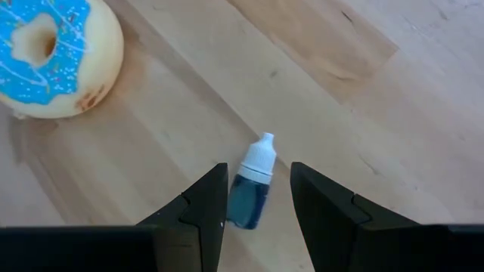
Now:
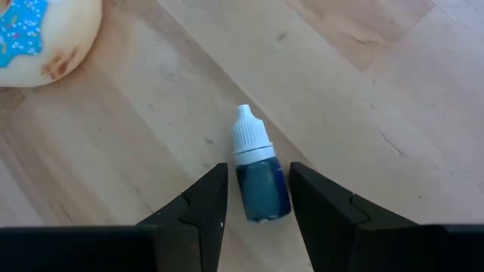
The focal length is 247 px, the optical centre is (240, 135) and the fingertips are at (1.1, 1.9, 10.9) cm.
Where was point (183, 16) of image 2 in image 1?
[192, 57]
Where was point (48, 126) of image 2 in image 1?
[77, 150]
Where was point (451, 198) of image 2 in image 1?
[417, 209]
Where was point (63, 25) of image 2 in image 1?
[94, 68]
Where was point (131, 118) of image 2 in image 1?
[148, 142]
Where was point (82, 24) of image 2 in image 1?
[109, 66]
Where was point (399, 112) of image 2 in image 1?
[373, 138]
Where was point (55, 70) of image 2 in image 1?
[85, 104]
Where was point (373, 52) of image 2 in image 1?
[351, 87]
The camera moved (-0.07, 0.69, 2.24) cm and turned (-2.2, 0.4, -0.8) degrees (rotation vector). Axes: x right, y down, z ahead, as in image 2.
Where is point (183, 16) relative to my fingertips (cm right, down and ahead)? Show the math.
In image 1: (192, 57)
Lens distortion: small
Without the rotation = (192, 57) rotated by (2.2, -0.4, 0.8) degrees = (191, 46)
Parallax in y = 46 - 16 = 30 px
Pixels from centre = 46 - 135 = -89 px
Depth = (focal length · move down - pixels from centre · move ahead) / parallax = (247 · 0.69 - (-89) · 2.24) / 30 = (170.43 - (-199.36)) / 30 = 369.79 / 30 = 12.3 cm
Right of the camera = (x - centre x) · depth / focal length = (183 - 240) · 12.3 / 247 = -2.8 cm
Down from the camera = (y - centre y) · depth / focal length = (16 - 135) · 12.3 / 247 = -5.9 cm
From the fingertips = (right, down, depth) - fingertips = (-2.8, -5.9, 12.3) - (1.1, 1.9, 10.9) = (-3.9, -7.8, 1.4) cm
Between the fingers? no
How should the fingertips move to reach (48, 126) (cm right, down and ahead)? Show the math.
In image 1: (77, 150)
Lens distortion: small
Without the rotation = (77, 150) rotated by (2.2, -0.4, 0.8) degrees = (75, 138)
Parallax in x = 75 - 48 = 27 px
Pixels from centre = 75 - 240 = -165 px
Depth = (focal length · move right - pixels from centre · move ahead) / parallax = (247 · (-0.07) - (-165) · 2.24) / 27 = (-17.29 - (-369.6)) / 27 = 352.31 / 27 = 13.0 cm
Right of the camera = (x - centre x) · depth / focal length = (48 - 240) · 13.0 / 247 = -10.1 cm
Down from the camera = (y - centre y) · depth / focal length = (126 - 135) · 13.0 / 247 = -0.5 cm
From the fingertips = (right, down, depth) - fingertips = (-10.1, -0.5, 13.0) - (1.1, 1.9, 10.9) = (-11.2, -2.4, 2.1) cm
Between the fingers? no
